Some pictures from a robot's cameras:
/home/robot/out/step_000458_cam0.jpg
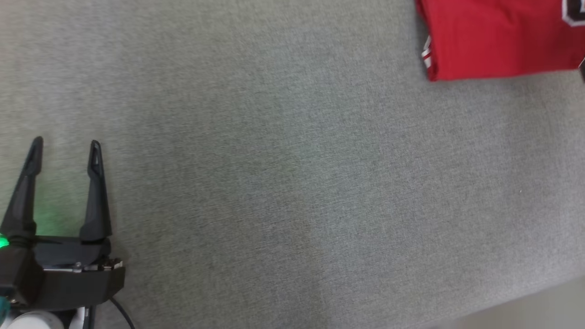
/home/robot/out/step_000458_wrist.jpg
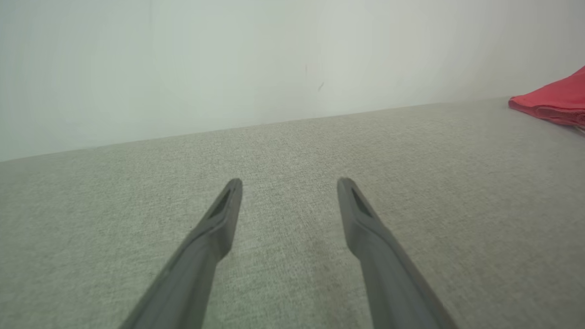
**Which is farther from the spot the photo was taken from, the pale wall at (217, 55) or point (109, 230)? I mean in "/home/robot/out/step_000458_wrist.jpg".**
The pale wall at (217, 55) is further away.

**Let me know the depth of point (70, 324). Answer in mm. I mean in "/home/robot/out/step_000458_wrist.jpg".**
The depth is 89 millimetres.

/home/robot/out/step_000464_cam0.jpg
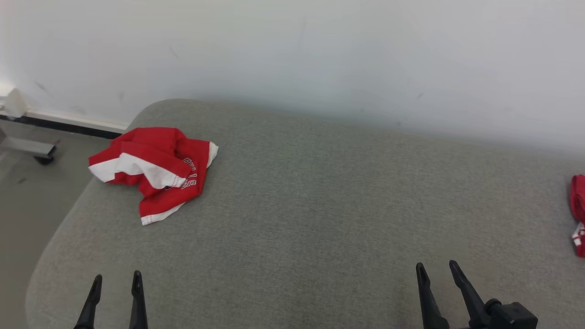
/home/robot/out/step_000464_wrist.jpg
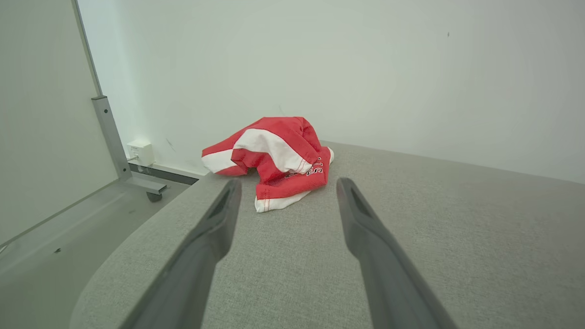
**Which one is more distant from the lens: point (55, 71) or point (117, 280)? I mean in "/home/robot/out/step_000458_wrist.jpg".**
Point (55, 71) is the farther one.

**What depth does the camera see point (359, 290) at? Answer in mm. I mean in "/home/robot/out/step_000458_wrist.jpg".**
It's 106 millimetres away.

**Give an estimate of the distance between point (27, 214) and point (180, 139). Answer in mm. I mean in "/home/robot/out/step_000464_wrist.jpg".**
Around 494 millimetres, point to point.

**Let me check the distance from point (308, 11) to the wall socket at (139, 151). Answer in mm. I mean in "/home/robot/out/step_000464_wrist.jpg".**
Approximately 786 millimetres.

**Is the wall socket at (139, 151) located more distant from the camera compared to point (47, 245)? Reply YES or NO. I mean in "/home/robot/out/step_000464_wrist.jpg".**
YES.

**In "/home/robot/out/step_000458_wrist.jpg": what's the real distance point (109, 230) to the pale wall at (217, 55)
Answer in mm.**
Roughly 325 millimetres.

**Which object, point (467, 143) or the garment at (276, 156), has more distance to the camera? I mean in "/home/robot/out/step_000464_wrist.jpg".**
Point (467, 143) is farther.

